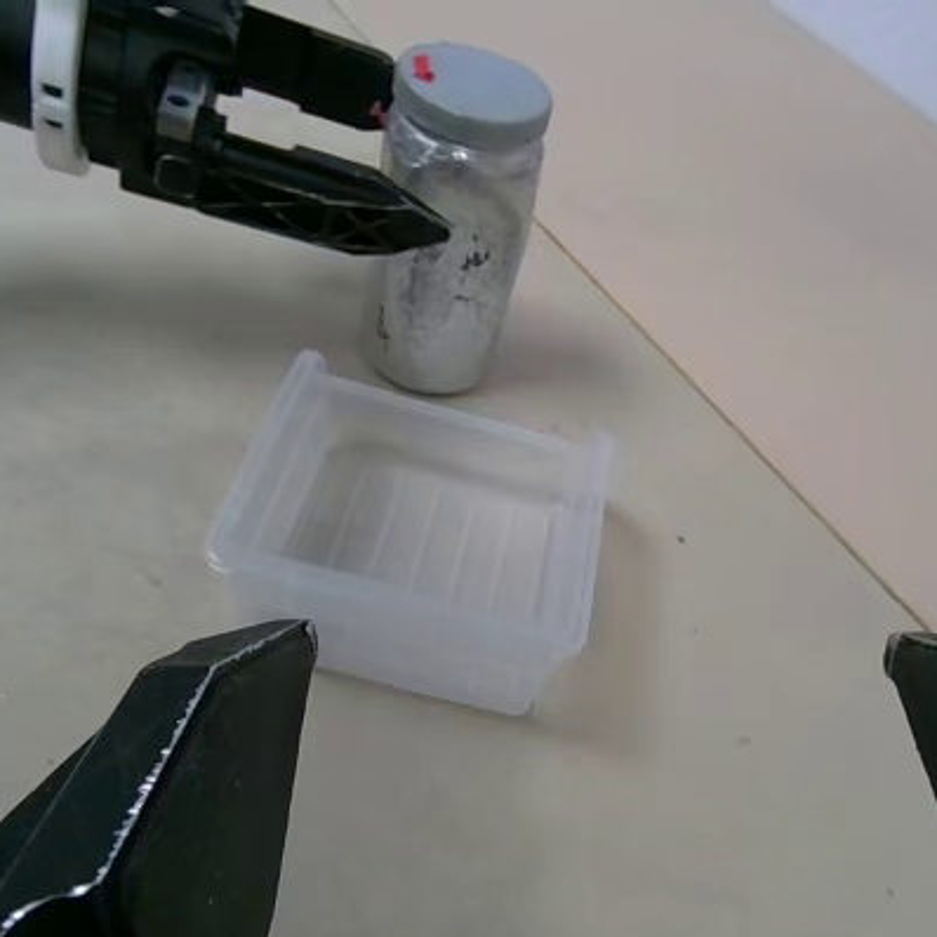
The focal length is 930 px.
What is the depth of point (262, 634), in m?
0.091
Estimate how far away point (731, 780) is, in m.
0.275
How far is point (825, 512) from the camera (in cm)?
37.3
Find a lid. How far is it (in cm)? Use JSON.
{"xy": [467, 95], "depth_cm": 28.6}
